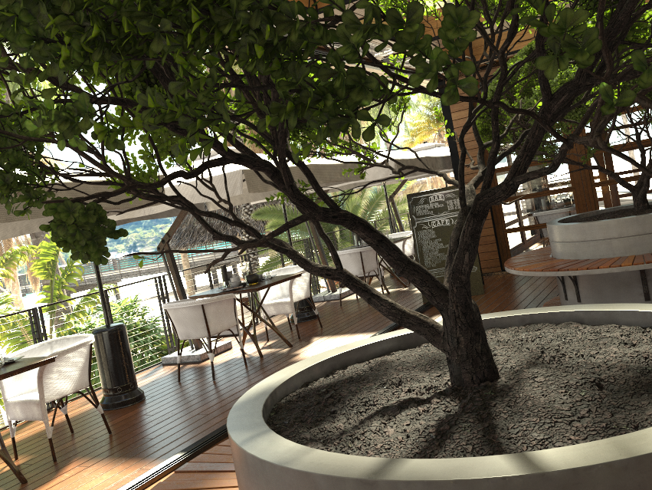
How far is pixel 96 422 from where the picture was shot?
18.7 feet

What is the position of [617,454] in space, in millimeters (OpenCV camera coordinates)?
(548, 393, 1303)

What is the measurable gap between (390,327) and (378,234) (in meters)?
5.53

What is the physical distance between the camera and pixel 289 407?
2.17 meters

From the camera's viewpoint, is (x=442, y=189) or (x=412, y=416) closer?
(x=412, y=416)

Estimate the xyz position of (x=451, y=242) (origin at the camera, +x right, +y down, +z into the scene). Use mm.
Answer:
(396, -8, 2155)

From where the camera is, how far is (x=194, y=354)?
24.7ft

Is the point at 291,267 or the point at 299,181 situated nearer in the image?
the point at 299,181

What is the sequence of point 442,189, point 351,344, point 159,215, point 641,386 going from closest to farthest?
1. point 641,386
2. point 351,344
3. point 159,215
4. point 442,189

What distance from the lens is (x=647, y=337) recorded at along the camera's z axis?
2.17m

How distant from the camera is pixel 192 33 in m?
0.82

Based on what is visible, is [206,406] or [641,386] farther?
[206,406]

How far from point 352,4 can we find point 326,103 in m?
4.88

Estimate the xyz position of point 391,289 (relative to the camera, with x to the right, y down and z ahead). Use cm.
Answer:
(101, 68, 1048)

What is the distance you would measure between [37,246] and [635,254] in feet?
34.8

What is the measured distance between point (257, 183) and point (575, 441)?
4.72 m

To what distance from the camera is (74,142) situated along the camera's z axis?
3.27 ft

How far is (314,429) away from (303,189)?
4.08 feet

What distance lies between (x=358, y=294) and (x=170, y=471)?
8.52 feet

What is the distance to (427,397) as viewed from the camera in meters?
1.91

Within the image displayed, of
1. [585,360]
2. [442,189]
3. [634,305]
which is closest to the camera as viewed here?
[585,360]

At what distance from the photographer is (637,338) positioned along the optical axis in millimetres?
2150

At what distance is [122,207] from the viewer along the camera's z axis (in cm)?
452
